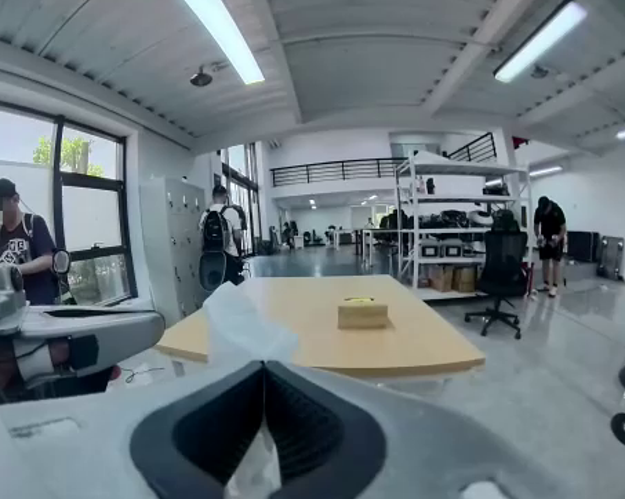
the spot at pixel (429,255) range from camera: 2.6 metres
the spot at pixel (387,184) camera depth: 5.0 metres
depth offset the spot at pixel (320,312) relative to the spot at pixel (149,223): -1.1 metres
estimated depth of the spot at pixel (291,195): 5.1 metres
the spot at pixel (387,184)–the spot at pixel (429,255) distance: 2.9 metres
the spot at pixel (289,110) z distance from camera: 2.7 metres
